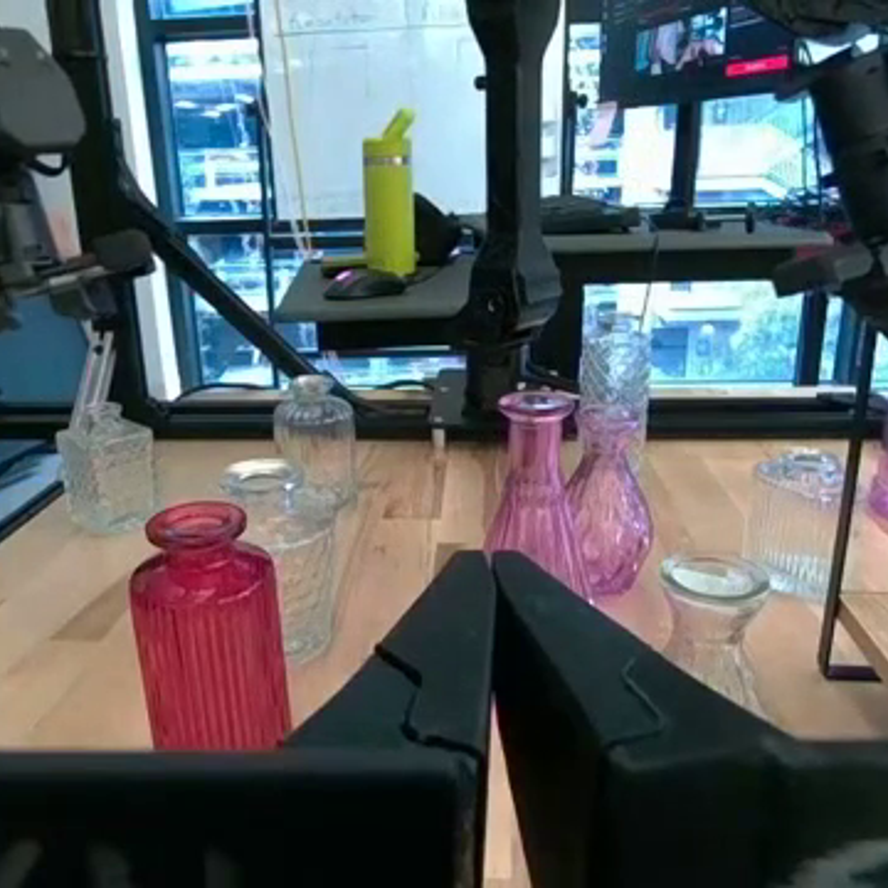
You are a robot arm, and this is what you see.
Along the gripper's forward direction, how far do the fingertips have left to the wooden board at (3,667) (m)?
0.265 m or so.
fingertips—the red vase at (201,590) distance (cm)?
18.8 cm from the fingertips.
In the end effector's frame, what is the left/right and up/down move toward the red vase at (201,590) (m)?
Move the gripper 0.086 m left and 0.087 m down.
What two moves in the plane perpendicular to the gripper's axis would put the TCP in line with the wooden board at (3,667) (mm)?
Move 237 mm left and 207 mm down.
